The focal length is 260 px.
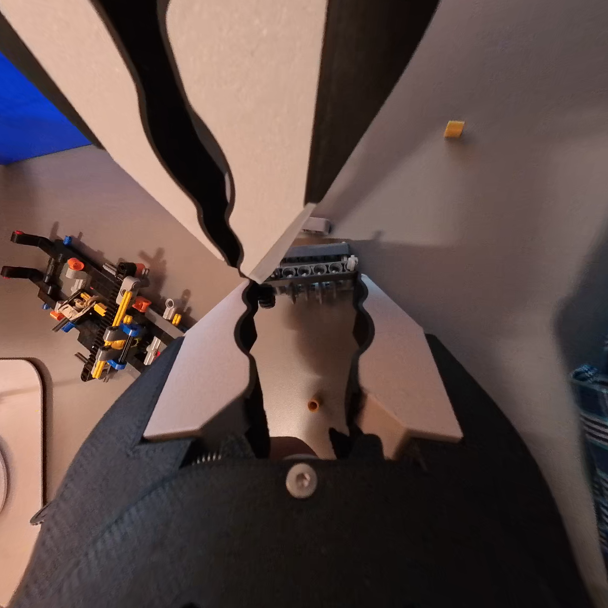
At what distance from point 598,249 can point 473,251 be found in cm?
5.3

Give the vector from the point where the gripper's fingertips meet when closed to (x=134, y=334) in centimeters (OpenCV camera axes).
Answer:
(-11.7, 3.6, 2.5)

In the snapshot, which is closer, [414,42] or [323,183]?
[414,42]

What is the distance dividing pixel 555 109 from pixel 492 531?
191mm

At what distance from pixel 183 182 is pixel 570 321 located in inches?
7.12

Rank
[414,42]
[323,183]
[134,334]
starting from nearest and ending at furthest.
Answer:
[414,42] → [323,183] → [134,334]

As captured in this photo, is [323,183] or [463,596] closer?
[463,596]

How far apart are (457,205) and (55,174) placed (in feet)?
1.122

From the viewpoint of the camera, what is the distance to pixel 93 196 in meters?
0.226

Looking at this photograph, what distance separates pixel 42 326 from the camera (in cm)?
24.0

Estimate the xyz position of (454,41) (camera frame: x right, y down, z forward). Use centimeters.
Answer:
(8.6, -15.0, 14.6)

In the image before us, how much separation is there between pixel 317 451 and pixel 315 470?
0.126 meters

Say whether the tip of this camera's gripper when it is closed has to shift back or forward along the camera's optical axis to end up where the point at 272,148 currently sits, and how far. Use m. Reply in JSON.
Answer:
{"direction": "back", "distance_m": 0.098}

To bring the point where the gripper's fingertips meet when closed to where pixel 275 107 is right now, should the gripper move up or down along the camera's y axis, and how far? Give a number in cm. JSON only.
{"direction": "up", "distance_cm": 2.0}

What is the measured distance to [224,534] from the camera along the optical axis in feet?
0.140

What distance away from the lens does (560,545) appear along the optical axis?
4.4 cm

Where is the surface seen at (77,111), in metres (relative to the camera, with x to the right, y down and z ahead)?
(-0.054, -0.046, 0.061)

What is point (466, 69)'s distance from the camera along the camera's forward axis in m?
0.144

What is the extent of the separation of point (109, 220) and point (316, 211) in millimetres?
184

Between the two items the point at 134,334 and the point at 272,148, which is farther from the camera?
the point at 134,334

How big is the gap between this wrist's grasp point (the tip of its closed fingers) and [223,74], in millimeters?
111

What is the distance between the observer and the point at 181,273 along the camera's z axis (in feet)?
0.644

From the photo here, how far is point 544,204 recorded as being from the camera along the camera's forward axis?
0.132 m

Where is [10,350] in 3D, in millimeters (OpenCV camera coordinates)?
(-291, 46, 253)

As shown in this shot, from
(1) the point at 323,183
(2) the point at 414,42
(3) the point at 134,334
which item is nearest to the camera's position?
(2) the point at 414,42

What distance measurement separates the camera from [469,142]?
0.142 metres

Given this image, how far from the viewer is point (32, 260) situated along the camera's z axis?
0.812 ft
